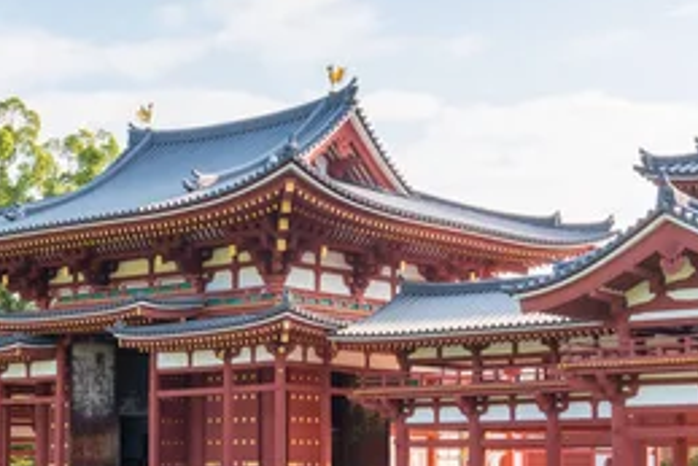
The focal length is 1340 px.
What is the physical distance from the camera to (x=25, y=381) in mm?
32168

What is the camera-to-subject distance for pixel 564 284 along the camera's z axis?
2124 centimetres

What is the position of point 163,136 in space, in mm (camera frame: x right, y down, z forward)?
(-5208, -2707, 37536)

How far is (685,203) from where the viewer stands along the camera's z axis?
20236mm

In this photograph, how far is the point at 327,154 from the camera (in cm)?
3185

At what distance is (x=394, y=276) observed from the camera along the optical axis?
32094mm

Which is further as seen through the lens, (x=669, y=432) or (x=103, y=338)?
(x=103, y=338)

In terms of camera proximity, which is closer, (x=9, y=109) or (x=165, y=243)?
(x=165, y=243)

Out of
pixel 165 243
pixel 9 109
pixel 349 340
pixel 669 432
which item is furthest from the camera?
pixel 9 109

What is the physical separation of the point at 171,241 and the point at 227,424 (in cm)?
530

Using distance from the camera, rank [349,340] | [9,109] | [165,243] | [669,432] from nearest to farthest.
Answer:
[669,432]
[349,340]
[165,243]
[9,109]

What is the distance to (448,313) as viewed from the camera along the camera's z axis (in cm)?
2633

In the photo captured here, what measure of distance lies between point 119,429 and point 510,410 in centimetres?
1127

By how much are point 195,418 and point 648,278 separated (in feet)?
41.7

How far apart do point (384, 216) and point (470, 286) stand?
3.02 meters

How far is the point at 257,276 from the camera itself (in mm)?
29955

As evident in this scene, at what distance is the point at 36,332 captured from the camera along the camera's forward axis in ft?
100

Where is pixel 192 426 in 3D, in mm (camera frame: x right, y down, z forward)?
(-3574, 4437, 30394)

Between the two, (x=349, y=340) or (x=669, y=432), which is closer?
(x=669, y=432)

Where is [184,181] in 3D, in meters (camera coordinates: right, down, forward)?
(-4.05, -1.26, 33.01)

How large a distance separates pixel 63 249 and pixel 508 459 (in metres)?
12.0

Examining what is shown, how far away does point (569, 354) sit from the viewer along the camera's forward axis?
21.7 metres

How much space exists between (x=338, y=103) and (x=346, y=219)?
391 centimetres
